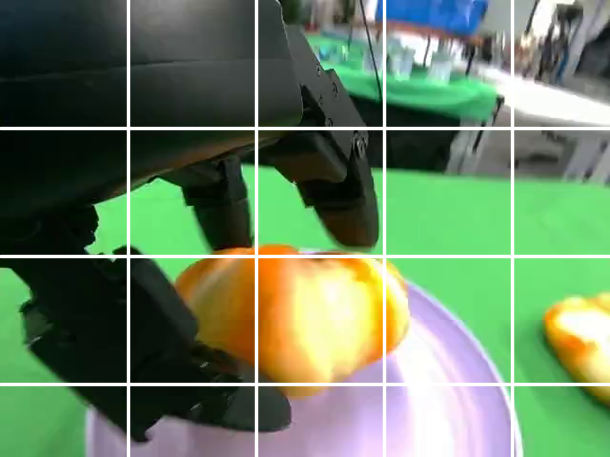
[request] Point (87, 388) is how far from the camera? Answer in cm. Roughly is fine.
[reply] 8 centimetres.
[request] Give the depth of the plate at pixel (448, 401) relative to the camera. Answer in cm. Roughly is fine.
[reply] 20 centimetres.
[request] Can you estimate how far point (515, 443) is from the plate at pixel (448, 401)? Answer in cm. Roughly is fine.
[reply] 4 centimetres.
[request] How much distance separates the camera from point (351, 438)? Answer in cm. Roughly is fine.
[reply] 18 centimetres.
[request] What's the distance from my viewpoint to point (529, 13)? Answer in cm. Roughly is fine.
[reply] 101 centimetres.
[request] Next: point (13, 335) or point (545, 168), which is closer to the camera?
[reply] Point (13, 335).
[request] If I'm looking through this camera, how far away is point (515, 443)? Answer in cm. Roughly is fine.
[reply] 16 centimetres.
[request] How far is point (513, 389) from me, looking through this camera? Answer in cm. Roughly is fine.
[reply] 22 centimetres.
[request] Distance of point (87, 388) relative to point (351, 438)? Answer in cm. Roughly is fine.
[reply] 14 centimetres.
